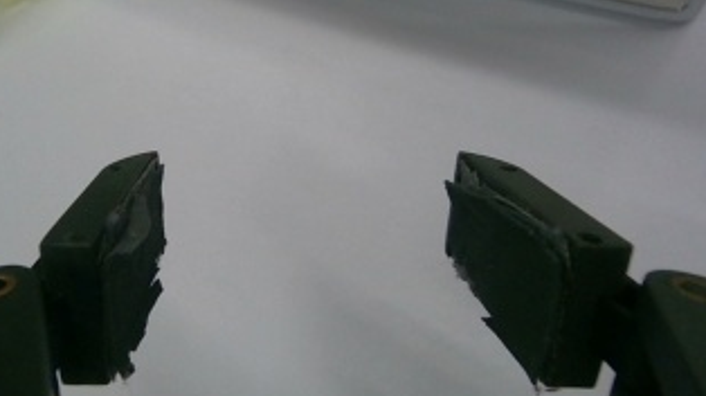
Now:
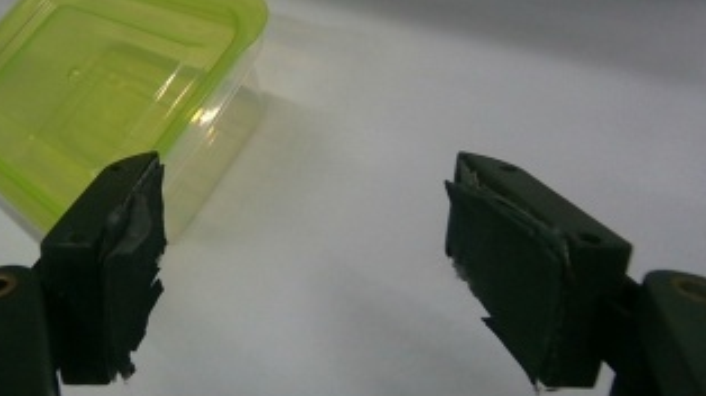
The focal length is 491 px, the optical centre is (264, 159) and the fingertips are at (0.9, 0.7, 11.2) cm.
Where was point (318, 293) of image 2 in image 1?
[300, 298]
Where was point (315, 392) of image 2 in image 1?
[298, 395]
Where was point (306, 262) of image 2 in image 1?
[289, 267]
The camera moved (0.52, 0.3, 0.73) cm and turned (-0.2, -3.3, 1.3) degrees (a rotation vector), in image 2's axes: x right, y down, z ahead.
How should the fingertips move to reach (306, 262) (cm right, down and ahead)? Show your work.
Match in image 1: (289, 267)
Lens distortion: small, but the shift is too small to rely on once the turn is undone
Estimated depth ≈ 18.0 cm
Right of the camera = (x − centre x) × depth / focal length = (306 − 264) × 18.0 / 491 = 1.5 cm
Down from the camera = (y − centre y) × depth / focal length = (262 − 159) × 18.0 / 491 = 3.8 cm
Offset = (right, down, depth) − fingertips = (1.5, 3.8, 18.0) − (0.9, 0.7, 11.2) = (0.6, 3.1, 6.8) cm
If I closed now, would that point be between the fingertips? no
